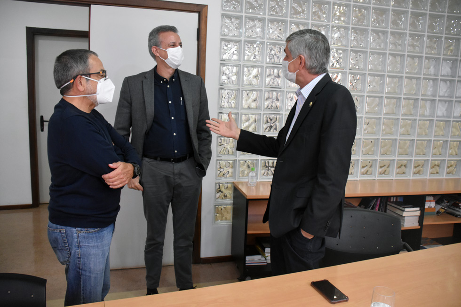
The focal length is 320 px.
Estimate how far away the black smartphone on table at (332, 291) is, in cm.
110.7
